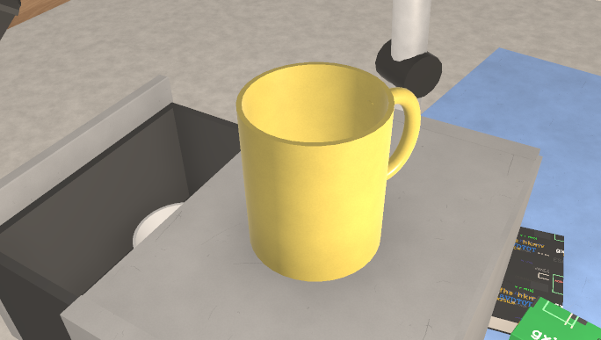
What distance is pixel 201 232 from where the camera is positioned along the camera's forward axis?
0.360 metres

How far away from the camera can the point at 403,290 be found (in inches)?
12.65

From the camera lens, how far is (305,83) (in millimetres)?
336

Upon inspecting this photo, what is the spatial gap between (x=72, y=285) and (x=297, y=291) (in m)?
0.287

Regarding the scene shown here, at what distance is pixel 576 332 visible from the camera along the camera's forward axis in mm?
612

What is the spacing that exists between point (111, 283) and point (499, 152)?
11.22 inches

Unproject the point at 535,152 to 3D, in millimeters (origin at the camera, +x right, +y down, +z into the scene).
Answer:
(171, -13, 419)

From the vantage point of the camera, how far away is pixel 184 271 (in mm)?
334

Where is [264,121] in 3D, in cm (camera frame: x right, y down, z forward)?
(-2.2, -2.9, 33.7)

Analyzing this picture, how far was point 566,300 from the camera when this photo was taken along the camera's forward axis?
29.48 inches

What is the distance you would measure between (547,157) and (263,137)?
837 millimetres

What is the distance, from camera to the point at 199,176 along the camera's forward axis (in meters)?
0.605

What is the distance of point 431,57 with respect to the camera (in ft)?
2.695

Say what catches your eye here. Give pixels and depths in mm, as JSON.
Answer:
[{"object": "mug", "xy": [320, 184], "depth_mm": 281}]

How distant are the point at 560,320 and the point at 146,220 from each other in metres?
0.457
